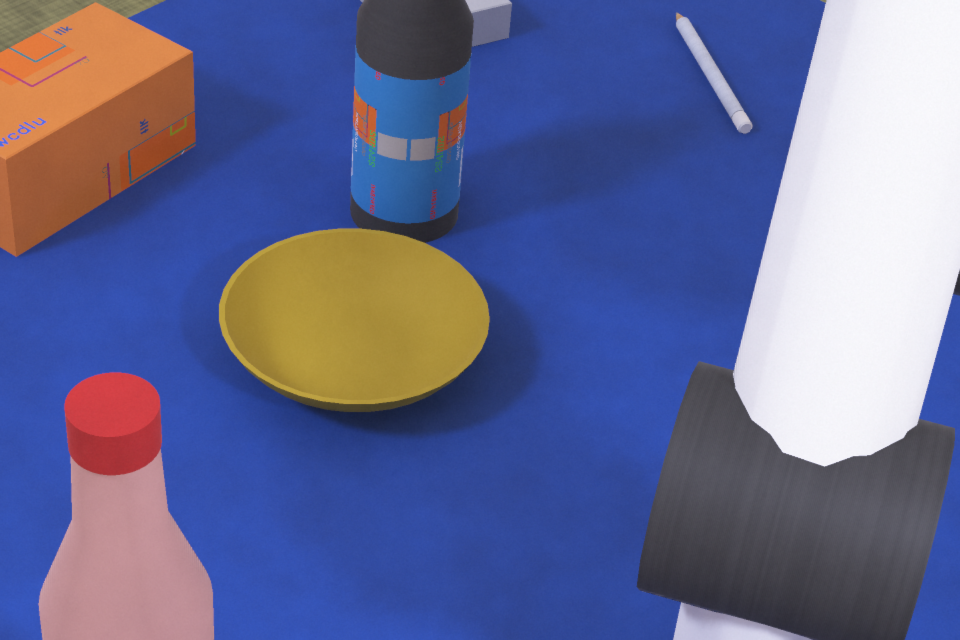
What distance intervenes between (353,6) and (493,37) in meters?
0.096

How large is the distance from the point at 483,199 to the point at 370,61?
0.442 ft

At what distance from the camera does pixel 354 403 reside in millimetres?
911

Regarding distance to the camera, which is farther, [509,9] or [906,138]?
[509,9]

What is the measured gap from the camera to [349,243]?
1.012 meters

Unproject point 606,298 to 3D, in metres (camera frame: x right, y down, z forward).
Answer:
(0.068, -0.012, 1.032)

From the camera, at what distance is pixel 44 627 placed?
2.161 feet

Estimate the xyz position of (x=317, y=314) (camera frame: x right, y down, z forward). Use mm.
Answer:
(-85, -3, 999)

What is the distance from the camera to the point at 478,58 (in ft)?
3.945

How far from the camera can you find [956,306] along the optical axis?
104.9 centimetres

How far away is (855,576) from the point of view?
25.09 inches

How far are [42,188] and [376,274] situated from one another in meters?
0.182

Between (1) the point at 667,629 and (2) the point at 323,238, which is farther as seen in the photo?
(2) the point at 323,238

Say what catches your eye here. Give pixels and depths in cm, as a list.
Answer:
- pen [713,75]: 119.2 cm
- box [86,119]: 101.9 cm

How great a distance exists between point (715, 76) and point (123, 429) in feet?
2.192

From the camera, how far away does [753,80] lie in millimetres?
1206

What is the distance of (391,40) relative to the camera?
97.4cm

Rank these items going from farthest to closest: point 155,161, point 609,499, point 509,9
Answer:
1. point 509,9
2. point 155,161
3. point 609,499
